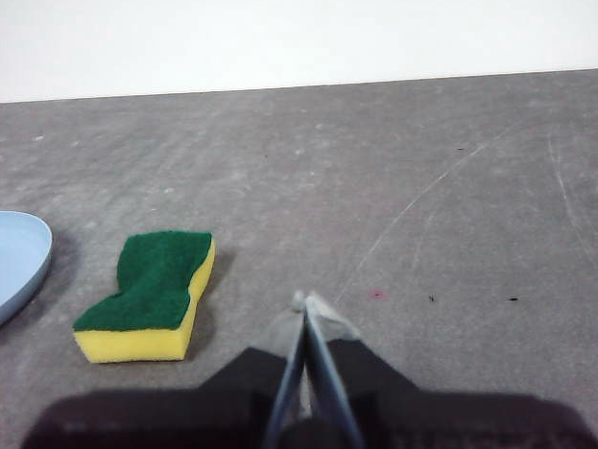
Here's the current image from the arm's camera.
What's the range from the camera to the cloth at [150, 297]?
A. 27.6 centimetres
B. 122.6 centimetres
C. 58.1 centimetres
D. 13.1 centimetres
A
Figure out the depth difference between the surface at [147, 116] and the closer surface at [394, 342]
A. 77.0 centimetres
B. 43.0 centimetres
B
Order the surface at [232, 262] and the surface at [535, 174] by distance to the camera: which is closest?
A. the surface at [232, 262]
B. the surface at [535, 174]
A
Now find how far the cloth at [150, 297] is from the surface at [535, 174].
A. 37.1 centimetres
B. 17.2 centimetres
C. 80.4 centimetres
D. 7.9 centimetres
A
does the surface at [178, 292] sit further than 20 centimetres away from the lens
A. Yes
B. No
A
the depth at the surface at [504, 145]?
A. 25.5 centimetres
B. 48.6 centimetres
B
